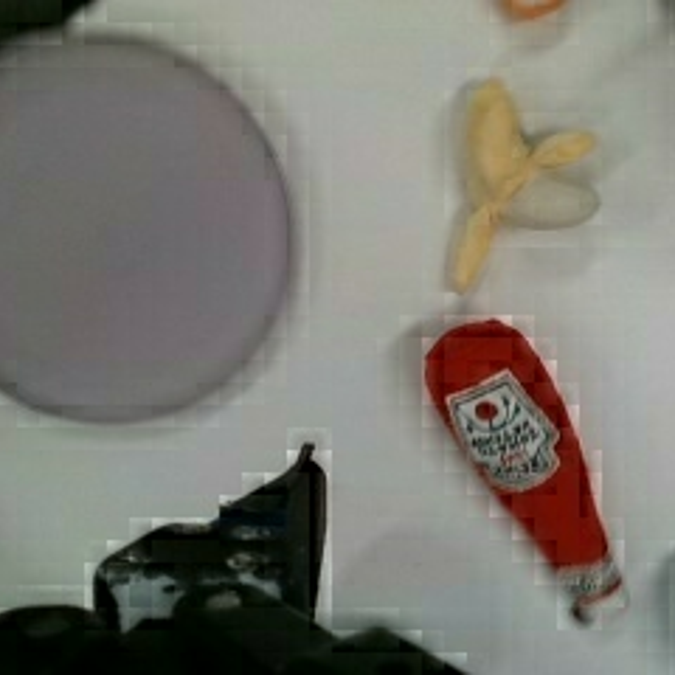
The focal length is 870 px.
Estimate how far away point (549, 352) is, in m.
0.571
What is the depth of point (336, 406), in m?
0.570
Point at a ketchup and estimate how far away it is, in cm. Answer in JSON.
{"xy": [518, 448], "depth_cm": 52.8}
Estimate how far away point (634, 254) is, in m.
0.568
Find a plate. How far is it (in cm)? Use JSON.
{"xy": [99, 223], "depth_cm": 52.6}
